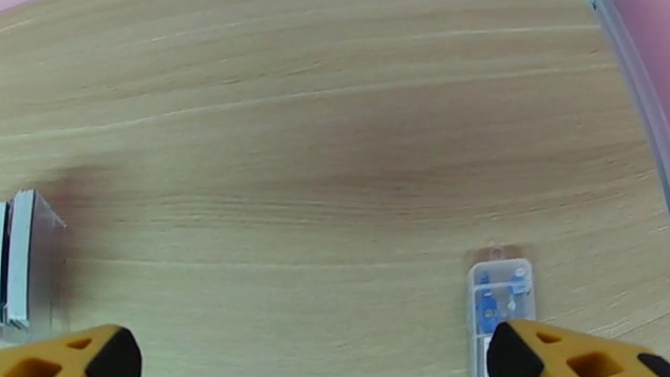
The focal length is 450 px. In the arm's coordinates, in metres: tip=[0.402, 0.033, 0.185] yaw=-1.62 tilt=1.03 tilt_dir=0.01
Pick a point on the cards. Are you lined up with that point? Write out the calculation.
Cards: pixel (3, 257)
Where the gripper would land if lowered straight down: (346, 368)
Gap right in the image ~ -0.216 m
Gap up in the image ~ 0.047 m
Image right, in the arm's axes = (cos(yaw), sin(yaw)) = (cos(-1.62), sin(-1.62)) = (-0.049, -0.999)
Image up, in the arm's axes = (-sin(yaw), cos(yaw)) = (0.999, -0.049)
Move = gap right * image right + gap up * image up = -0.216 * (-0.049, -0.999) + 0.047 * (0.999, -0.049) = (0.058, 0.213) m
Target = tip + move = (0.402, 0.033) + (0.058, 0.213) = (0.460, 0.246) m
Distance to move = sqrt(0.058**2 + 0.213**2) = 0.221 m
Lined up (within 0.02 m)? 0.221 >= 0.02, so no
